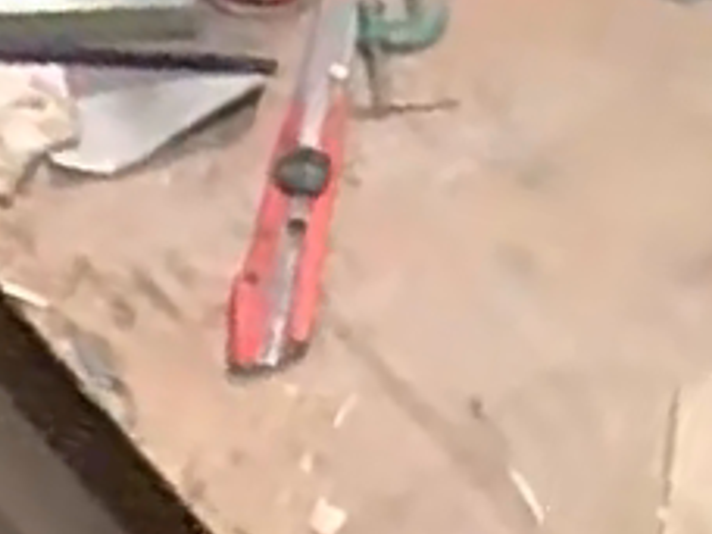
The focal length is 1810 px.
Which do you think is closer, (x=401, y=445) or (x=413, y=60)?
(x=401, y=445)

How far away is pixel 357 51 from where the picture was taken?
813 mm

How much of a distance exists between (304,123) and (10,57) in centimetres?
13.4

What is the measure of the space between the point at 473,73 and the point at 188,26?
12.9 centimetres

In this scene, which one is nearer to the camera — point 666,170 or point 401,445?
point 401,445

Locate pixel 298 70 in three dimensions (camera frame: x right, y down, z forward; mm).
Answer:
(-26, -86, 802)

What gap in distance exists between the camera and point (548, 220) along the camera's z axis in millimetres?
803

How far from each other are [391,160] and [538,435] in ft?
0.481

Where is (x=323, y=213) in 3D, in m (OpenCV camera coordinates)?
(-0.014, -0.022, 0.762)

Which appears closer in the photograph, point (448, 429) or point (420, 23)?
point (448, 429)

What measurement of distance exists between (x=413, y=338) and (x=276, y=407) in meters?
0.066

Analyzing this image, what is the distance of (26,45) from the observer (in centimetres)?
79.7

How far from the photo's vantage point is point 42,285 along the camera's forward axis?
741 mm

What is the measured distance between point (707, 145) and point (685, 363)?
0.111 m

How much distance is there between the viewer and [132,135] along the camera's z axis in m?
0.780

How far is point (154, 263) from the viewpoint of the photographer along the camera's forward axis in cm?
75.3

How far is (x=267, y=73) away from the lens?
800mm

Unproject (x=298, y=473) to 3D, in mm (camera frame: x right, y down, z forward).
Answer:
(-23, 81, 710)

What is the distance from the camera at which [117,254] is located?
0.751 metres

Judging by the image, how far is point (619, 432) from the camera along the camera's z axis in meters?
0.732
